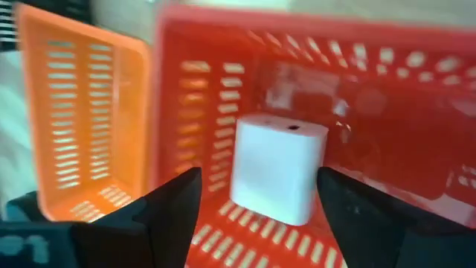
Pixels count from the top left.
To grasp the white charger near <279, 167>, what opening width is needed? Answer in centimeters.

approximately 3.7 cm

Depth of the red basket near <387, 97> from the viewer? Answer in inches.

approximately 4.2 in

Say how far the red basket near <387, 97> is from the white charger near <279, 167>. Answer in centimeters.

approximately 5.8 cm

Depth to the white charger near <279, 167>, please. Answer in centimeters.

approximately 10.2 cm

